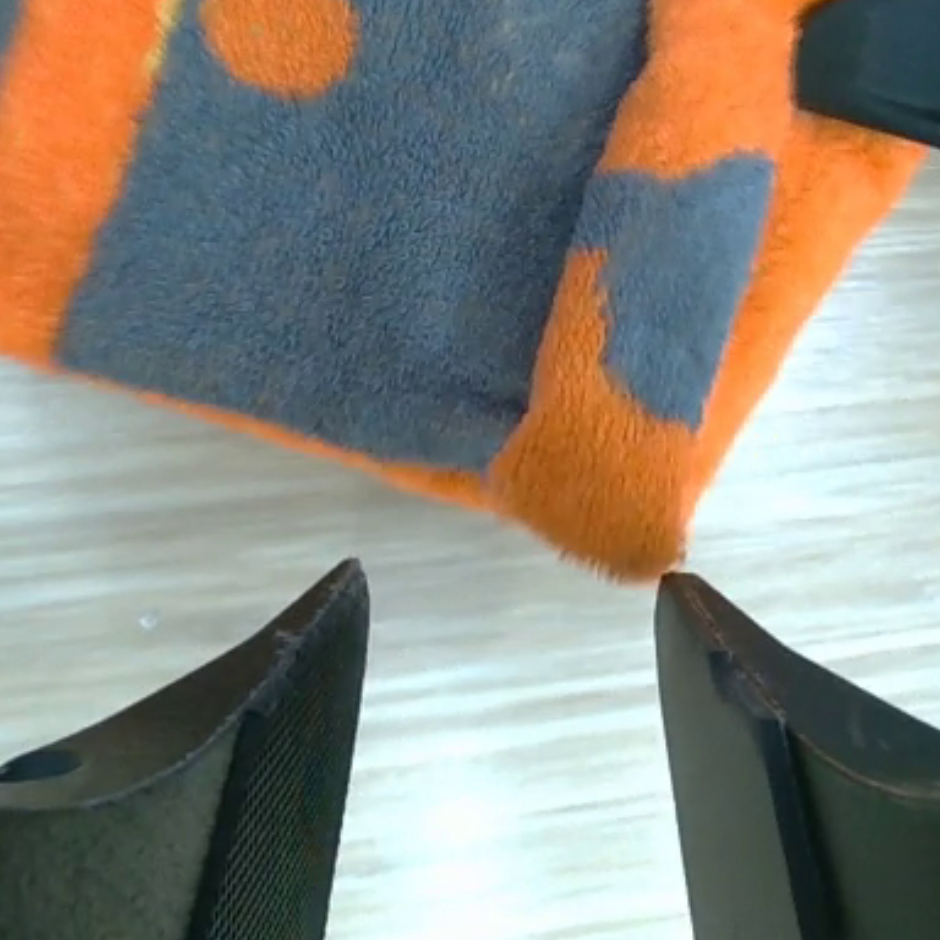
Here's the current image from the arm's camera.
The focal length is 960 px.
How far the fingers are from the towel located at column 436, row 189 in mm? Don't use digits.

sixty-six millimetres

